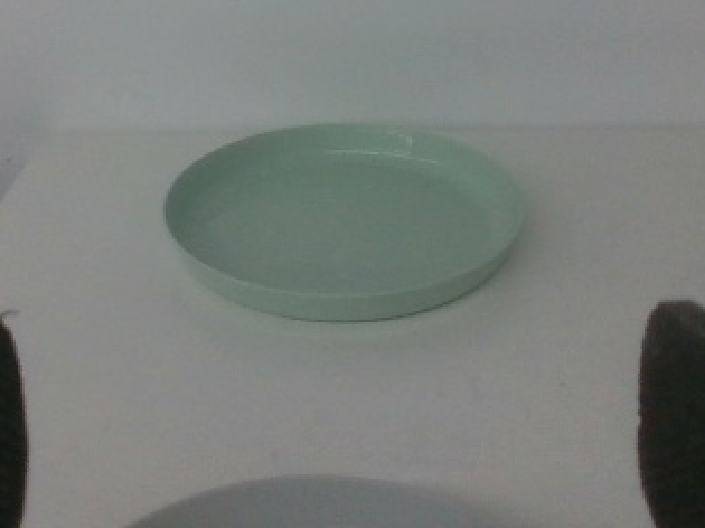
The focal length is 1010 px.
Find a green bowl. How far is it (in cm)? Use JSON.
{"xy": [345, 220], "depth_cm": 53.9}
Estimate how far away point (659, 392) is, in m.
0.113
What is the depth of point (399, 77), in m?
0.636
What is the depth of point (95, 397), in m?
0.418
